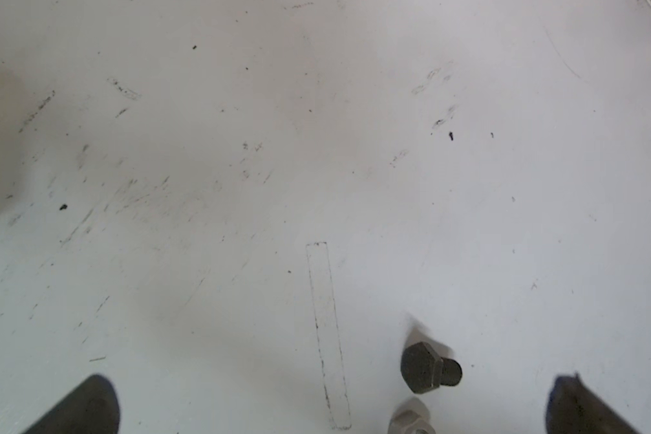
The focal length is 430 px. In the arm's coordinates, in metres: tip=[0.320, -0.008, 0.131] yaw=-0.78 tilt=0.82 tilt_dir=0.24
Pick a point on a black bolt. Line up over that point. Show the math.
Black bolt: pixel (428, 370)
Where the gripper would land: (200, 325)
Gap right in the picture ≈ 0.117 m
Gap up in the picture ≈ -0.028 m
Picture right, in the arm's axes = (cos(yaw), sin(yaw)) = (cos(-0.78), sin(-0.78)) = (0.711, -0.703)
Picture up, in the arm's axes = (-sin(yaw), cos(yaw)) = (0.703, 0.711)
Move = gap right · picture right + gap up · picture up = 0.117 · (0.711, -0.703) + (-0.028) · (0.703, 0.711) = (0.064, -0.102) m
Target = tip + move = (0.320, -0.008) + (0.064, -0.102) = (0.384, -0.110) m
Distance to move = √(0.064² + (-0.102)²) = 0.120 m
Lined up to begin with (within 0.02 m)? 0.120 ≥ 0.02, so no
